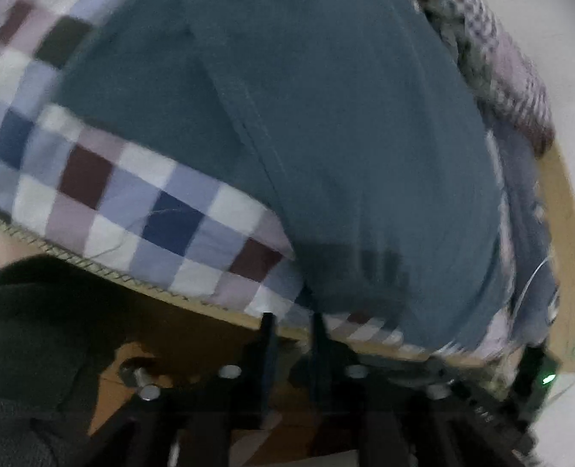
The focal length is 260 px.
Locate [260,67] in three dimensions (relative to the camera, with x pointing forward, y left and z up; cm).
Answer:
(9.8, 1.2, 7.3)

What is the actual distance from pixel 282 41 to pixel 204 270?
11.7 cm

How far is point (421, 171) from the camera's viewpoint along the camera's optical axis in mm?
157

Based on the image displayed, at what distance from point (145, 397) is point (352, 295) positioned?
0.132m

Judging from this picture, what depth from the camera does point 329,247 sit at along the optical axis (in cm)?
13.9

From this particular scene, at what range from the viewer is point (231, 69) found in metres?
0.093

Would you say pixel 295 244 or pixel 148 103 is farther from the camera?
pixel 295 244

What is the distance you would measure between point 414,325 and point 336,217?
14.4 cm

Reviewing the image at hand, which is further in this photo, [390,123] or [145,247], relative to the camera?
[390,123]

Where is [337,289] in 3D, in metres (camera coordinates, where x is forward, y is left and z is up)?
(0.154, -0.030, -0.034)

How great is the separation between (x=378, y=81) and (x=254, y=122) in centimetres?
8.3

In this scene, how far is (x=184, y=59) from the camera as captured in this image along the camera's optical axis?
8.4 cm

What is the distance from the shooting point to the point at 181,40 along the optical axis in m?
0.082

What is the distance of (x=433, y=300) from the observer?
203 millimetres

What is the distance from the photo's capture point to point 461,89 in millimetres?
187

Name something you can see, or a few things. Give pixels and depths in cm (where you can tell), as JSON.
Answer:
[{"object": "checked bedsheet", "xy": [124, 197]}, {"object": "teal garment", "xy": [338, 129], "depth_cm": 12.3}]

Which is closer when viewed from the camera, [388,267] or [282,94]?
[282,94]

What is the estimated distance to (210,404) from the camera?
0.193ft
